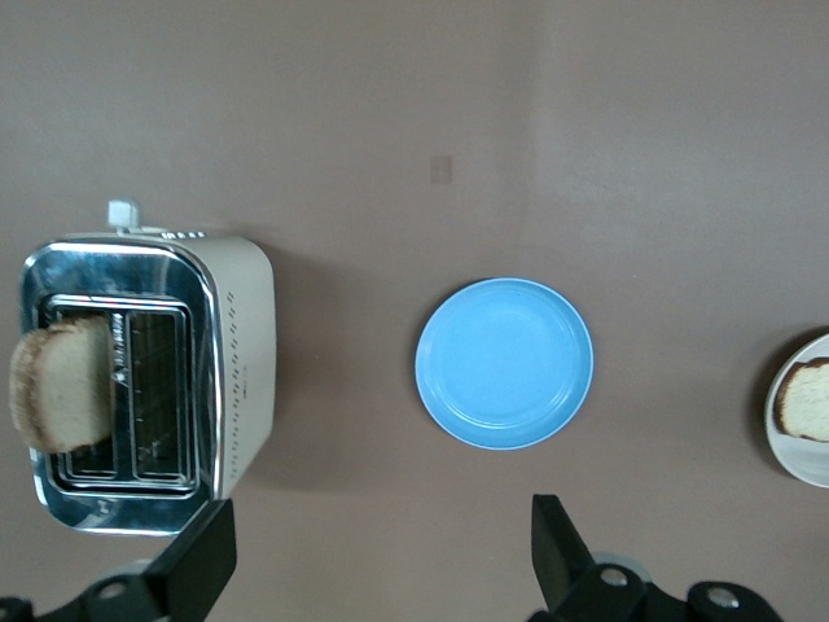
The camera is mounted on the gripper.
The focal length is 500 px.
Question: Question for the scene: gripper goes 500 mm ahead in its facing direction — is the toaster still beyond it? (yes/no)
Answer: no

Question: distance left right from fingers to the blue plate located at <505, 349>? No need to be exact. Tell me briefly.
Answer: About 108 mm right.

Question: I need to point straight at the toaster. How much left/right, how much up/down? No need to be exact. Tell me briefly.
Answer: Approximately 166 mm left and 57 mm up.

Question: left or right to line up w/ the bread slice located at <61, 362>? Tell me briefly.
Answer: For the bread slice located at <61, 362>, it's left.

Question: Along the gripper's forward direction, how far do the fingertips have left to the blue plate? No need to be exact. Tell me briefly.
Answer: Something like 406 mm.

